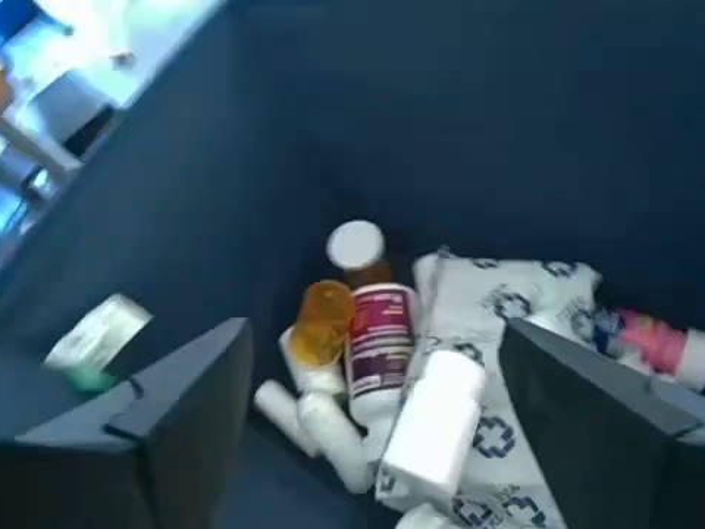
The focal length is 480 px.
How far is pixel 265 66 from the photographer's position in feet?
1.116

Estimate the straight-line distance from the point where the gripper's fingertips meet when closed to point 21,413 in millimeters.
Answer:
200

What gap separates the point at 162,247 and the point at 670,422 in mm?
304

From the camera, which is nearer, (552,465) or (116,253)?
(552,465)

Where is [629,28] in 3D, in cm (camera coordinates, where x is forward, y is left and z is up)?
(22.0, -12.7, 10.8)

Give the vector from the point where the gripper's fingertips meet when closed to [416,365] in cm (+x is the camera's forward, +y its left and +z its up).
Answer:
(20.0, -3.3, -4.6)

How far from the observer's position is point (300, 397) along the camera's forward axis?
0.414 metres

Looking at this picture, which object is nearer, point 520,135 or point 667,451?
point 667,451

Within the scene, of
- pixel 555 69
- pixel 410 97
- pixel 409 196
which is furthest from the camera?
pixel 409 196

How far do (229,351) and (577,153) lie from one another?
0.268m

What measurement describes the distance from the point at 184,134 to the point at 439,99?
0.543 feet

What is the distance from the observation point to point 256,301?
39.6 centimetres

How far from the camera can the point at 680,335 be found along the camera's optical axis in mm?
324

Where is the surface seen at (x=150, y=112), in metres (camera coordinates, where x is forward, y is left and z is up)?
(0.288, 0.123, 0.093)

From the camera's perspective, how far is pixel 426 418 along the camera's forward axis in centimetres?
27.0

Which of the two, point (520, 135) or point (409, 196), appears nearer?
point (520, 135)

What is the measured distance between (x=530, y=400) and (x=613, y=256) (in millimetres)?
282

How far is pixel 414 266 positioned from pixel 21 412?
0.304 meters

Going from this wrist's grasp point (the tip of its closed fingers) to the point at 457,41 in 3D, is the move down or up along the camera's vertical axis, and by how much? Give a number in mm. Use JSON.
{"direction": "up", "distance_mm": 144}

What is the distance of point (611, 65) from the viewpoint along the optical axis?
238 mm

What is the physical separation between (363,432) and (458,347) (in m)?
0.115

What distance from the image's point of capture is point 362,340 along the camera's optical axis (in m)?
0.371

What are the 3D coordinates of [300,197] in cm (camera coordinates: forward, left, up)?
(40.5, 4.4, 5.7)

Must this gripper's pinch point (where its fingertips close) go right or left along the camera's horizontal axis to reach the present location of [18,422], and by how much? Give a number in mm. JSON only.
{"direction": "left", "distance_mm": 159}

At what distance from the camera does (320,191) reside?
0.422m

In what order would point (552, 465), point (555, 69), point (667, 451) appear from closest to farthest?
1. point (667, 451)
2. point (552, 465)
3. point (555, 69)

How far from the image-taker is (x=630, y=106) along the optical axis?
9.74 inches
